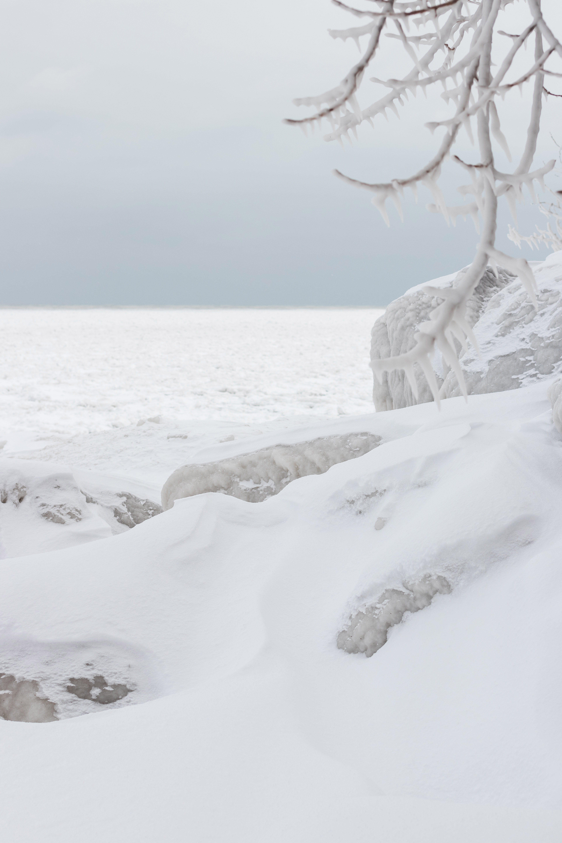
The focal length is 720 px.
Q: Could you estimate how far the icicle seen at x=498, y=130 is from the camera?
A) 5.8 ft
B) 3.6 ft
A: A
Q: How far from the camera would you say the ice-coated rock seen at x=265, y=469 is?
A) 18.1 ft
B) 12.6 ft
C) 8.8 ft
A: B
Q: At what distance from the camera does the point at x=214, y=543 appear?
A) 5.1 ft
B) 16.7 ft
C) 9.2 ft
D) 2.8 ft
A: C
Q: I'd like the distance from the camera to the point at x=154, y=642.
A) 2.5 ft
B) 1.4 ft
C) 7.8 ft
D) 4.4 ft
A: C
